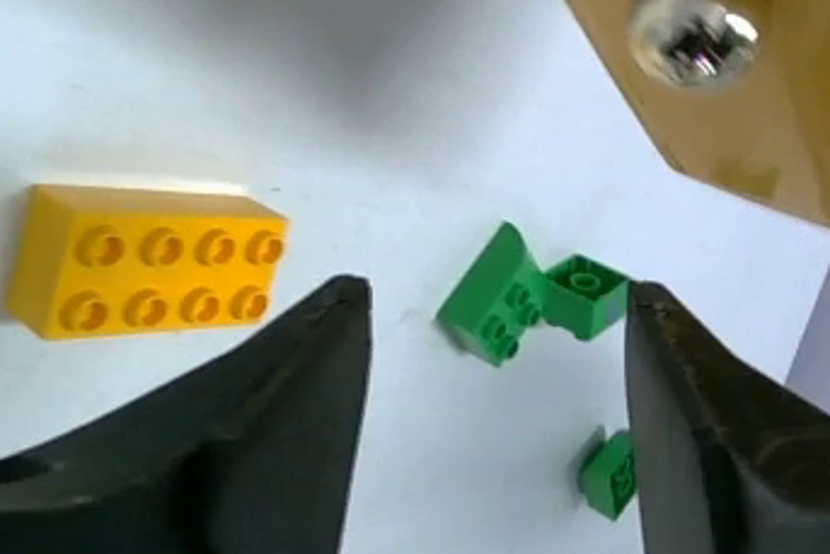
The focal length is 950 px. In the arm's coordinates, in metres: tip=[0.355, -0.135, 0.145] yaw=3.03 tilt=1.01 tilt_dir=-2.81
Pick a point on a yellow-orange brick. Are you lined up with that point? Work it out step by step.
Yellow-orange brick: pixel (114, 262)
Where the gripper would land if lowered straight down: (47, 108)
Offset right in the picture ≈ -0.003 m
Offset up in the picture ≈ -0.033 m
Picture right, in the arm's axes = (cos(yaw), sin(yaw)) = (cos(3.03), sin(3.03)) = (-0.994, 0.111)
Picture up, in the arm's axes = (-sin(yaw), cos(yaw)) = (-0.111, -0.994)
Move = offset right · picture right + offset up · picture up = -0.003 · (-0.994, 0.111) + (-0.033) · (-0.111, -0.994) = (0.007, 0.032) m
New position = tip + move = (0.355, -0.135) + (0.007, 0.032) = (0.362, -0.103) m
Distance to move = √(0.007² + 0.032²) = 0.033 m
Lined up (within 0.02 m)? 0.033 ≥ 0.02, so no
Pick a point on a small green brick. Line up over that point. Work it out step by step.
Small green brick: pixel (490, 310)
Where the gripper would land if lowered straight down: (47, 108)
Offset right in the picture ≈ 0.135 m
Offset up in the picture ≈ -0.130 m
Picture right, in the arm's axes = (cos(yaw), sin(yaw)) = (cos(3.03), sin(3.03)) = (-0.994, 0.111)
Picture up, in the arm's axes = (-sin(yaw), cos(yaw)) = (-0.111, -0.994)
Move = offset right · picture right + offset up · picture up = 0.135 · (-0.994, 0.111) + (-0.130) · (-0.111, -0.994) = (-0.120, 0.144) m
New position = tip + move = (0.355, -0.135) + (-0.120, 0.144) = (0.235, 0.009) m
Distance to move = √((-0.120)² + 0.144²) = 0.187 m
Lined up to begin with (within 0.02 m)? 0.187 ≥ 0.02, so no
